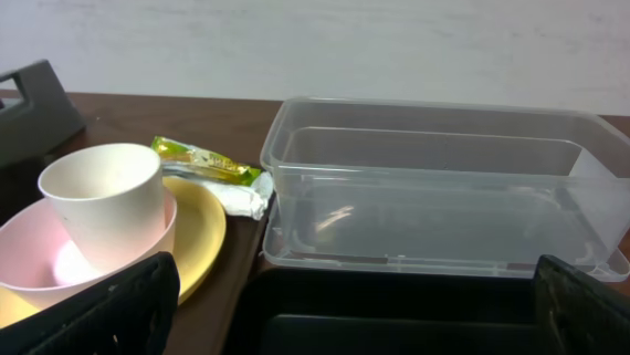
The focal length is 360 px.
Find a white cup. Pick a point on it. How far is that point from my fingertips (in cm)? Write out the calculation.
Where the fingertips would meet: at (349, 286), depth ≈ 9.5 cm
White cup: at (126, 229), depth ≈ 25.0 cm
Forward = object depth - fingertip depth = 25.0 - 9.5 = 15.5 cm
Right of the fingertips ≈ -15.7 cm
Down from the fingertips ≈ 1.8 cm
Straight-line distance = √(forward² + right² + down²) = √(15.5² + (-15.7)² + 1.8²) = 22.1 cm
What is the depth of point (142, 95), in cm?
60.9
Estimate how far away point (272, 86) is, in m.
0.601
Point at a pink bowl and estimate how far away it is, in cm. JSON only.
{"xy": [48, 272], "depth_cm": 27.5}
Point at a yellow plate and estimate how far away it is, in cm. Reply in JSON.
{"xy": [200, 235], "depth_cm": 31.3}
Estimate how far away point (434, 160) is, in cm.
38.7
